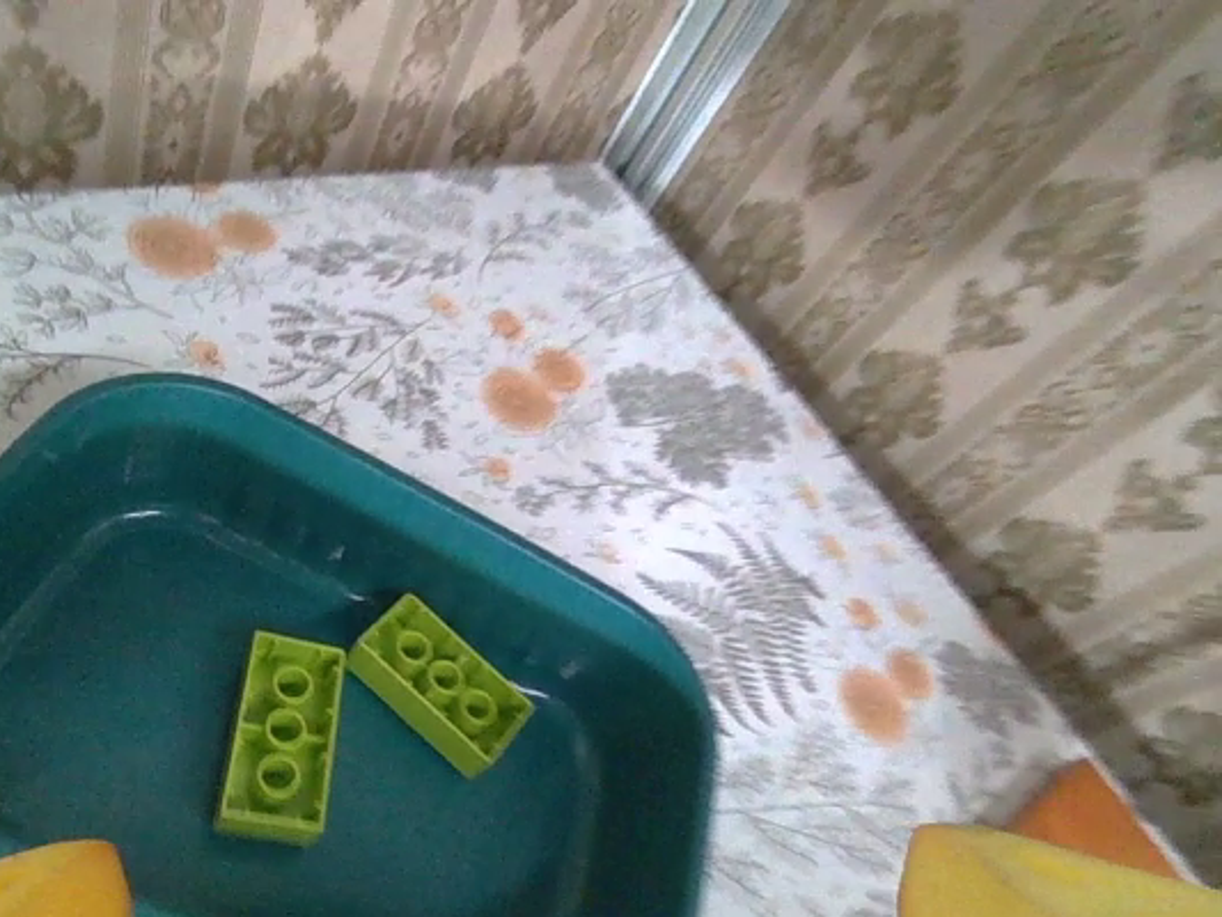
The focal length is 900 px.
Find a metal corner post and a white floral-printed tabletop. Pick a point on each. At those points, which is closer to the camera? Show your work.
Metal corner post: pixel (672, 95), depth ≈ 61.7 cm
White floral-printed tabletop: pixel (445, 301), depth ≈ 48.1 cm
Compare the depths: 48.1 < 61.7
Closer to the camera: white floral-printed tabletop
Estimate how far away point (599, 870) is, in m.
0.315
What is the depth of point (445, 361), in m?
0.456
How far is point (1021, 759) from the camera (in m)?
0.478
